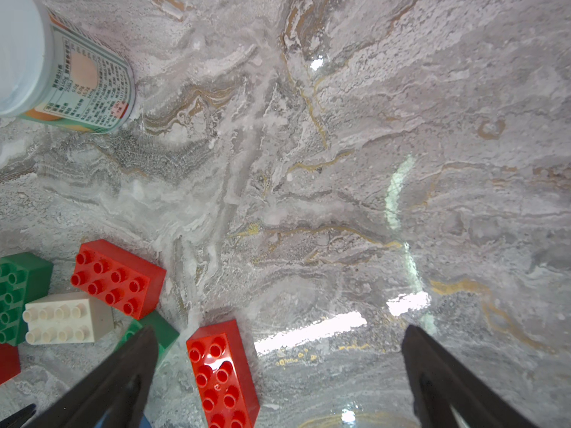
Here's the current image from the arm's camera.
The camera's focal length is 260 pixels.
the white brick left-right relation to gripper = left
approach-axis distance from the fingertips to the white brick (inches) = 2.8
